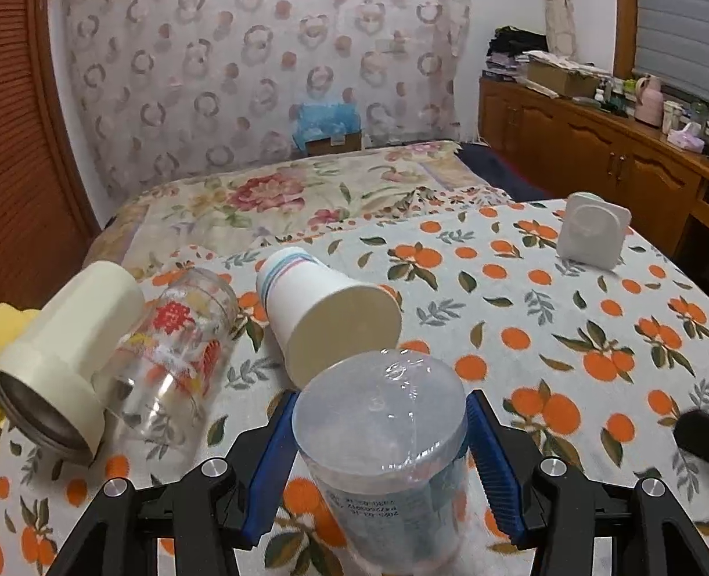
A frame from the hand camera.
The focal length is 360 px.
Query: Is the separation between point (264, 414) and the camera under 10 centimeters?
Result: No
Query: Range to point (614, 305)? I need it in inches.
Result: 9.4
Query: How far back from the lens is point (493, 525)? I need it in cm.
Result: 13.4
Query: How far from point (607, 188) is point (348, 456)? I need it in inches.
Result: 63.2
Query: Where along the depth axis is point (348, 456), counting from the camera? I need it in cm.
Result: 8.7
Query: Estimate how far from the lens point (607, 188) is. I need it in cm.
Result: 119.2
